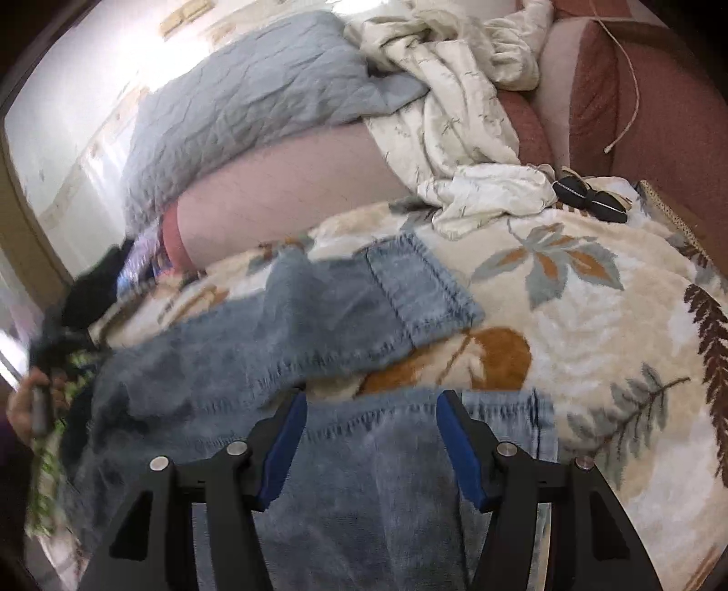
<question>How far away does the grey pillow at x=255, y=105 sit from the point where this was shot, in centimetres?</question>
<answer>I'd say 31.0 centimetres.</answer>
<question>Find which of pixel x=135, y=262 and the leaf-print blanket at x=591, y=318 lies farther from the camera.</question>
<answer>Pixel x=135, y=262, by depth.</answer>
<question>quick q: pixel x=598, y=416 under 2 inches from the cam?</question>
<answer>No</answer>
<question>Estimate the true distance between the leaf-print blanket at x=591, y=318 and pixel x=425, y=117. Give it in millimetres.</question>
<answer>Looks like 336 millimetres.</answer>
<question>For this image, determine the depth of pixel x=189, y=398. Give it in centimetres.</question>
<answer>Depth: 22.8 centimetres.</answer>
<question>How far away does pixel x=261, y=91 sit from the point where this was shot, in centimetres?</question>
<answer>The camera is 29.7 centimetres from pixel x=261, y=91.</answer>
